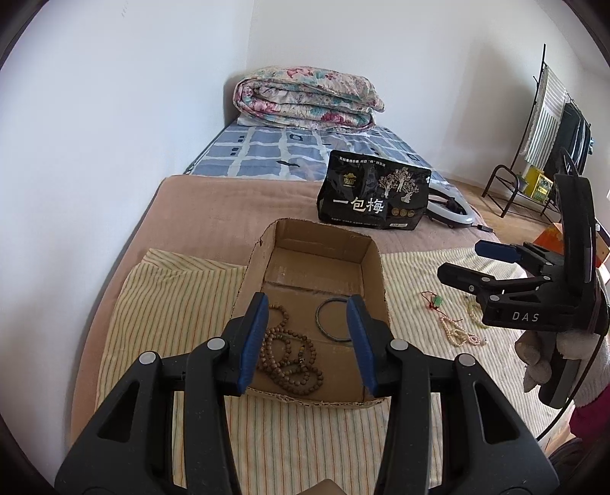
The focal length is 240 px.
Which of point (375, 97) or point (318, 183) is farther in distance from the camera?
point (375, 97)

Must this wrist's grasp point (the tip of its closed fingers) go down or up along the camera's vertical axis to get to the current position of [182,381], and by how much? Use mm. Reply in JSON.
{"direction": "down", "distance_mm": 17}

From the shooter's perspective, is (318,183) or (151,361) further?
(318,183)

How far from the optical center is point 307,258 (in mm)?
393

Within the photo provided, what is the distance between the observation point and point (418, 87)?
1.306 meters

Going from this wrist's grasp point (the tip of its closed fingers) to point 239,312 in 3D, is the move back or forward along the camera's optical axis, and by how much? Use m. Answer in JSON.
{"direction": "forward", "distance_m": 0.120}

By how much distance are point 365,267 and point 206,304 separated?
25.1 cm

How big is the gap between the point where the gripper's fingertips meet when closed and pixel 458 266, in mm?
128

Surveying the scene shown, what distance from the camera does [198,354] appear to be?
7.1 cm

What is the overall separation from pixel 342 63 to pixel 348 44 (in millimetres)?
155

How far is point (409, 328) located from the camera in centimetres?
31.2

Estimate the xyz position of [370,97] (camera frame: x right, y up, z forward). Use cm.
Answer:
(30.6, 68.3, 94.4)

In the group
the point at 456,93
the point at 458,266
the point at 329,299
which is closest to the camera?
the point at 458,266

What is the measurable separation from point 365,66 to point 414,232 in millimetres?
1365

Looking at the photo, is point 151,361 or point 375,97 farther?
point 375,97

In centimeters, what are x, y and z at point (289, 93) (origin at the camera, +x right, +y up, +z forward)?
(-7.8, 68.9, 94.8)

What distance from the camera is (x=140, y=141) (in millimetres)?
362

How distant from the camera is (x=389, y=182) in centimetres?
45.2

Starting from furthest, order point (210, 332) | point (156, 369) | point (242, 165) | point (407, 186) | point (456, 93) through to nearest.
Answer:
point (456, 93) → point (242, 165) → point (407, 186) → point (210, 332) → point (156, 369)

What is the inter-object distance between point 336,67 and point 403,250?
1400 mm

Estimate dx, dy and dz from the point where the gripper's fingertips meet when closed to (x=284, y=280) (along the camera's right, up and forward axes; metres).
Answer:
(-0.032, -0.024, 0.217)

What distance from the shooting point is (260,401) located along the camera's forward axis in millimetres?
217

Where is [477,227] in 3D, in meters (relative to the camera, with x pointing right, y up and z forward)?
(0.523, 0.038, 0.582)

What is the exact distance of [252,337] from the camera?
87mm

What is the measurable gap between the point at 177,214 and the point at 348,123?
96.2 centimetres

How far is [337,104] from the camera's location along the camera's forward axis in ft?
3.259

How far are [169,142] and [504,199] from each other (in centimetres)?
264.2
